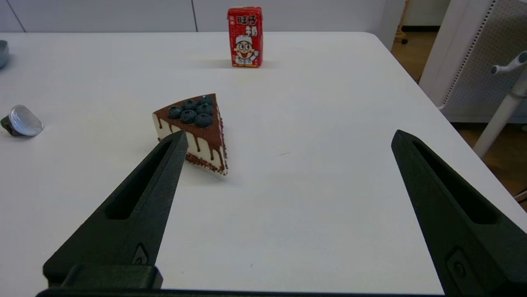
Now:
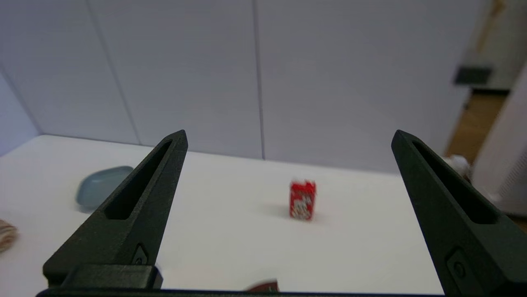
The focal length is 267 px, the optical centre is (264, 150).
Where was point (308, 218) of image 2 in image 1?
[256, 64]
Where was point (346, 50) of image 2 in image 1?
out of view
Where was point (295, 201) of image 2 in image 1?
[238, 39]
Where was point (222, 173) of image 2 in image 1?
[148, 49]
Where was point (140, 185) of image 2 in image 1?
on the gripper
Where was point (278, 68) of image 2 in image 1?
out of view
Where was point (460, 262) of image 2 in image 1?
on the gripper
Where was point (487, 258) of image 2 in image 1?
on the gripper
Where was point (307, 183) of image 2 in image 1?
[249, 8]
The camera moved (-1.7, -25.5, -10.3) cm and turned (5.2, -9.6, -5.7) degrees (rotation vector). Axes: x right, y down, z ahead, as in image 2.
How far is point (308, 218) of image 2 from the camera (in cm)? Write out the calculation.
In image 1: (256, 64)
Lens distortion: small
Corrected for the turn = (256, 64) rotated by (-5.2, 9.6, 5.7) degrees = (308, 91)
Disparity in y = 91 - 218 = -127 px
Pixels from centre = 91 - 150 = -59 px
Depth = (focal length · move down - pixels from centre · move ahead) / disparity = (267 · (-25.5) - (-59) · (-10.3)) / (-127) = (-6808.5 - 607.7) / (-127) = -7416.2 / (-127) = 58.4 cm
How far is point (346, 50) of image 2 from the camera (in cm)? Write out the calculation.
In image 1: out of view, so can't triangulate
Estimated depth ≈ 54.5 cm
